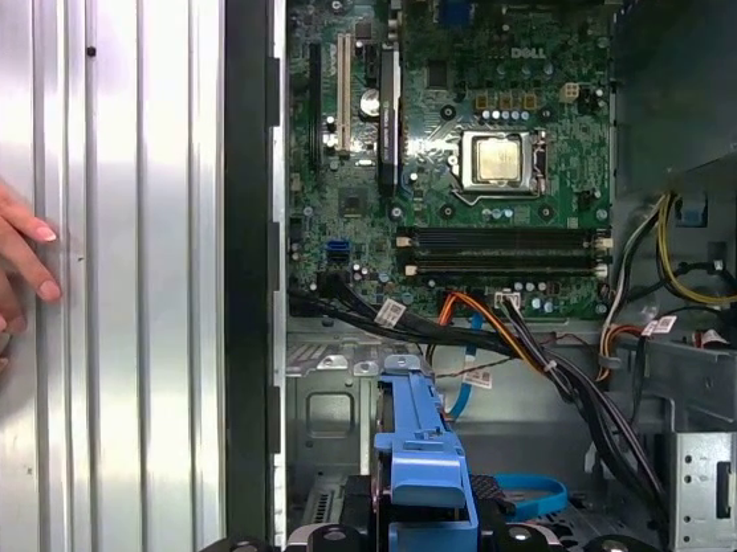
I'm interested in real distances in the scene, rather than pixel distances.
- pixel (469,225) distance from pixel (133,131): 0.274 m
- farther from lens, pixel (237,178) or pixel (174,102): pixel (174,102)
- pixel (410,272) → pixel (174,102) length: 0.232 m
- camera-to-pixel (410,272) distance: 0.377 m
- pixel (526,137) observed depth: 0.399 m
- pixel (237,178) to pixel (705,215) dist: 0.367 m
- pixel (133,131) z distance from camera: 0.422 m
